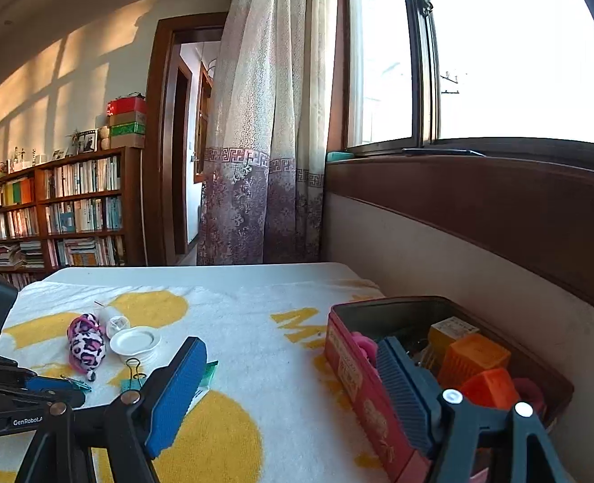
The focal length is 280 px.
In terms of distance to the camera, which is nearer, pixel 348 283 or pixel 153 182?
pixel 348 283

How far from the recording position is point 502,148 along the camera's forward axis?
1.118ft

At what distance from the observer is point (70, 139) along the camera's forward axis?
4.353 ft

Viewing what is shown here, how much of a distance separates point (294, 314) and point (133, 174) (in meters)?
1.555

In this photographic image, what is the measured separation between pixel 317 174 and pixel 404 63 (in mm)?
504

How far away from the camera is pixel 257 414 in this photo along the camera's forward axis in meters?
0.202

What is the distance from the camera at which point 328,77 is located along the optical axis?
903 mm

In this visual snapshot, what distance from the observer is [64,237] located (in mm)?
1396

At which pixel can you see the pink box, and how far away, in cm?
(368,406), 18.3 cm

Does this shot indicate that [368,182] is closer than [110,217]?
Yes

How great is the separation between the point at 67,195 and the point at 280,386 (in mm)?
1930

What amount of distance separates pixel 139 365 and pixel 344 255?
2.214ft

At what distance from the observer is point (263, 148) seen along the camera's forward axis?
84.7cm

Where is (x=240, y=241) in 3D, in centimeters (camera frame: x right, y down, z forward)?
(-17.8, 0.0, 85.5)

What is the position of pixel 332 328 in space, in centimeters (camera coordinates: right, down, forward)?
(3.7, 9.1, 27.8)

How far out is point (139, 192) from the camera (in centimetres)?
154.7

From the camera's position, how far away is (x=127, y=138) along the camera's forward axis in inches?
53.21

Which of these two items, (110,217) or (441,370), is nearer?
(441,370)
